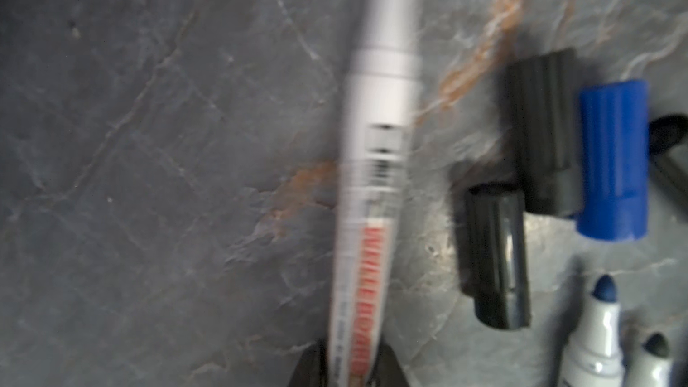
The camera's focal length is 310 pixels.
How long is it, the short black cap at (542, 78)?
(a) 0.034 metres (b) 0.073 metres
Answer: a
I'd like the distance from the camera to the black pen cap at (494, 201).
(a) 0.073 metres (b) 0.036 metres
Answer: a
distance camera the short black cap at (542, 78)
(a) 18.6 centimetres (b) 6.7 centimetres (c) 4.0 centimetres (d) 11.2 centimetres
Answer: b
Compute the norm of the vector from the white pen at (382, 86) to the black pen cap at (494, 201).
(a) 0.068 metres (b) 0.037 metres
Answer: b
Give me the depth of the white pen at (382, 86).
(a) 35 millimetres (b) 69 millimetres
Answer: b
